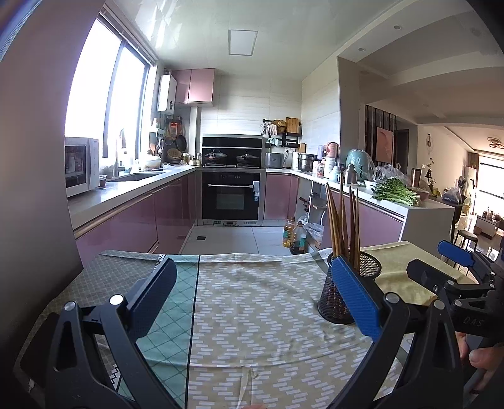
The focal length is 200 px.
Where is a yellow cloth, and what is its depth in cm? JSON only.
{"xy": [394, 256], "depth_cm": 43.6}
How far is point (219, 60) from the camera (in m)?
2.10
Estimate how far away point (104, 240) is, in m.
0.54
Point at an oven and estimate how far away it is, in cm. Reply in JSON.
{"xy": [231, 199], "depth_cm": 258.4}
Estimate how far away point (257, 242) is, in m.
2.25
